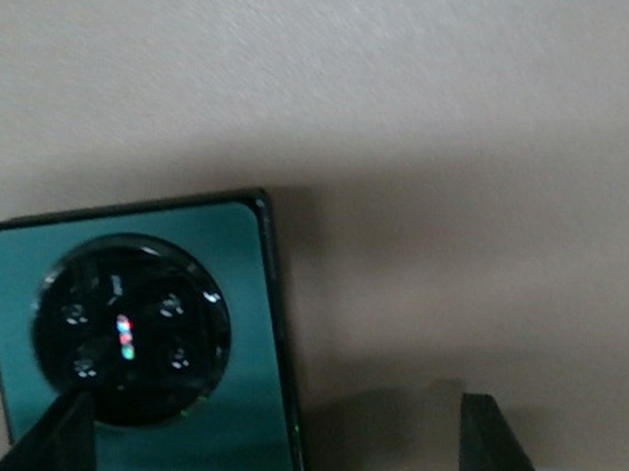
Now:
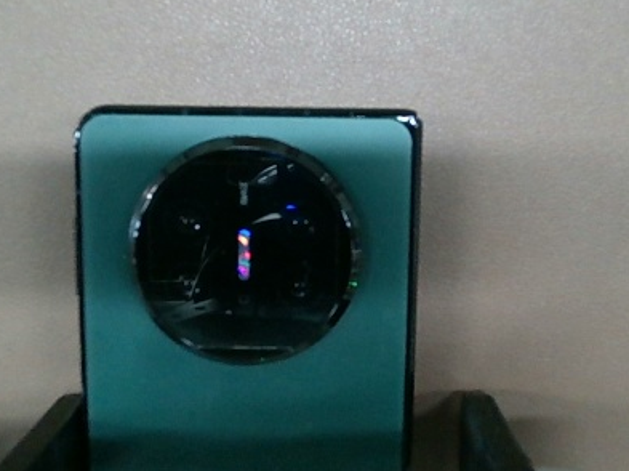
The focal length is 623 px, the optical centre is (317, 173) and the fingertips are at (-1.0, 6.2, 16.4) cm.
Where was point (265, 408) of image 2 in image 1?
[168, 464]
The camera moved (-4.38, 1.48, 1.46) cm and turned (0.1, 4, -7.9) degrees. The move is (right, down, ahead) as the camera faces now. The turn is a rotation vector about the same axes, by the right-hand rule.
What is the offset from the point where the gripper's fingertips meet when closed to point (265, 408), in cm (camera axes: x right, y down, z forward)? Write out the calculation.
In image 1: (168, 464)
Lens distortion: small
Without the rotation = (168, 464) rotated by (-0.1, -4, 7.9) degrees = (81, 445)
Disparity in x = 81 − 265 = -184 px
Pixels from centre = 81 − 317 = -236 px
Depth = (focal length × move right − pixels from centre × move ahead) / disparity = (623 × (-4.38) − (-236) × 1.46) / (-184) = (-2728.74 − (-344.56)) / (-184) = -2384.18 / (-184) = 13.0 cm
Right of the camera = (x − centre x) × depth / focal length = (265 − 317) × 13.0 / 623 = -1.1 cm
Down from the camera = (y − centre y) × depth / focal length = (408 − 173) × 13.0 / 623 = 4.9 cm
Offset = (right, down, depth) − fingertips = (-1.1, 4.9, 13.0) − (-1.0, 6.2, 16.4) = (-0.1, -1.3, -3.4) cm
Between the fingers? maybe
